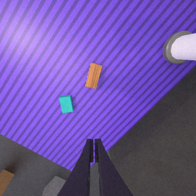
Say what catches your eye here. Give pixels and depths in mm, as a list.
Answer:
- block (93, 75): 360 mm

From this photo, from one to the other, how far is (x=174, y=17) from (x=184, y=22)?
0.037 meters

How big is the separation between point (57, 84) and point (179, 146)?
57.8 cm

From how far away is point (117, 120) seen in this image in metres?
0.444

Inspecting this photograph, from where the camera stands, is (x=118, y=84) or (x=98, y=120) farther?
(x=98, y=120)

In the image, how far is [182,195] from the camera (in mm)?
437

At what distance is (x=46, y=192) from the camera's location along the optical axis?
62.50 inches

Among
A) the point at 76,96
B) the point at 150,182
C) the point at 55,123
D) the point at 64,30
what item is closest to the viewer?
the point at 64,30

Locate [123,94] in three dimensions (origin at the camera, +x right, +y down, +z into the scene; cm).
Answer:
(8.7, -1.3, 41.1)

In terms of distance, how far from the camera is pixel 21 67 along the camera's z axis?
0.348 meters

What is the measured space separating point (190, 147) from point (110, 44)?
20.64 inches

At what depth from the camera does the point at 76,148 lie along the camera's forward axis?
46.9 centimetres

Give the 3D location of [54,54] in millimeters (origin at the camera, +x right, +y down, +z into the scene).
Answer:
(-131, -128, 346)

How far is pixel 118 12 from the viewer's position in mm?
329

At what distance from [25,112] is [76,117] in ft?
0.578

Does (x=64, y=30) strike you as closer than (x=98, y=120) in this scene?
Yes

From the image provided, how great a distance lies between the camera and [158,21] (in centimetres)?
34.8

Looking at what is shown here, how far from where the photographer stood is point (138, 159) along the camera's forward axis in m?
0.664
